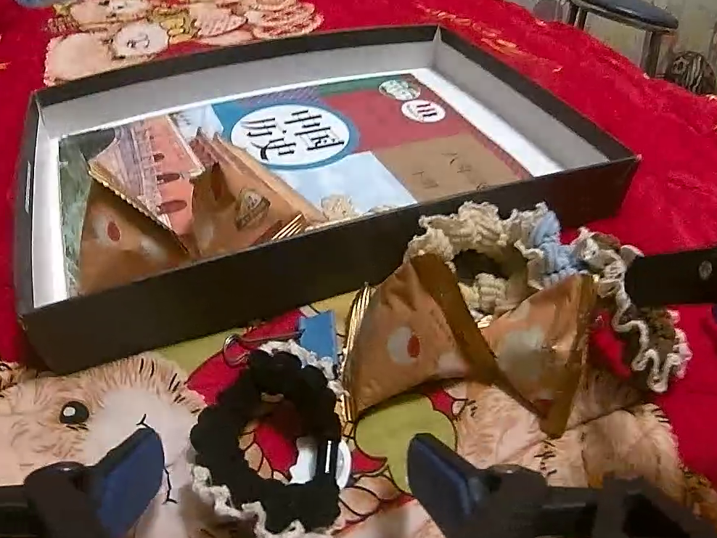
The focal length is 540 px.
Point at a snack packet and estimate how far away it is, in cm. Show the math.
Pixel: (410, 330)
Opposite edges: (346, 351), (469, 313)
Apparent size = √((469 − 346)² + (351 − 313)²) = 129 px
Physical size ≈ 4.6 cm
Depth = focal length × physical size ÷ apparent size = 540 × 4.6 ÷ 129 = 19.3 cm
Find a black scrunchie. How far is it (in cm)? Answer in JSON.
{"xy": [273, 373], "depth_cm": 17.2}
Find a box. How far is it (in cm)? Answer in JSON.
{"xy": [579, 170], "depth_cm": 23.6}
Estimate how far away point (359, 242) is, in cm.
21.4
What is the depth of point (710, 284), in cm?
13.7
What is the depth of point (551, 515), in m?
0.085
